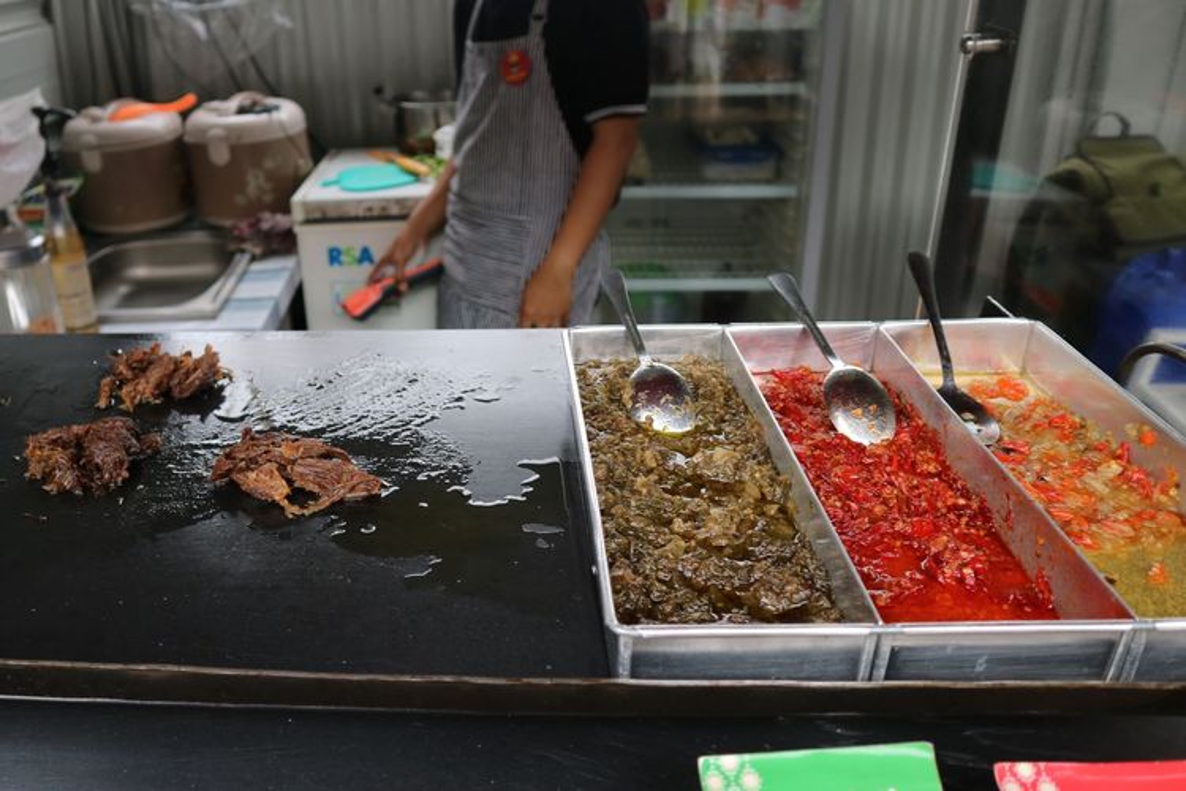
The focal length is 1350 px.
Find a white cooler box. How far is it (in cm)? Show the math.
Pixel: (355, 246)
Opposite edges: (329, 152), (378, 328)
Span in the image = √((378 − 329)² + (328 − 152)²) = 183 px
True span ≈ 40.3 cm
Distance = focal length × true span / span in the image = 1350 × 40.3 / 183 = 297.3 cm
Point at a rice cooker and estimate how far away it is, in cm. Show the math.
Pixel: (245, 155)
Opposite edges: (203, 217), (285, 98)
Span in the image = √((285 − 203)² + (217 − 98)²) = 145 px
True span ≈ 33.4 cm
Distance = focal length × true span / span in the image = 1350 × 33.4 / 145 = 311.0 cm
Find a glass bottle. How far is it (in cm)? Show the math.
Pixel: (68, 263)
Opposite edges: (51, 182), (84, 331)
Span in the image = √((84 − 51)² + (331 − 182)²) = 153 px
True span ≈ 28.7 cm
Distance = focal length × true span / span in the image = 1350 × 28.7 / 153 = 253.2 cm
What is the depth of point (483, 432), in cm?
165.4
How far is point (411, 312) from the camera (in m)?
2.88
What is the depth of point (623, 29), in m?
2.33
